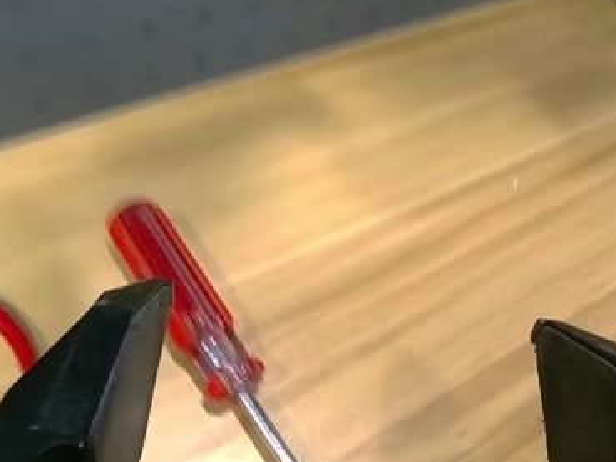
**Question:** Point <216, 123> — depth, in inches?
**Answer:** Around 12.3 inches

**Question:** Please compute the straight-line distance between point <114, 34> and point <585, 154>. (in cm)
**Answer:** Around 22.3 centimetres

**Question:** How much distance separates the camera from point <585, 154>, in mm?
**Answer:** Around 326 millimetres

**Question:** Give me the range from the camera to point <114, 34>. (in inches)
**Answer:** Around 10.5 inches

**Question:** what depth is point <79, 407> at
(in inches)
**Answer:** Around 3.3 inches

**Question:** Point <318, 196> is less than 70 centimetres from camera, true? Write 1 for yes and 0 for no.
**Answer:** 1

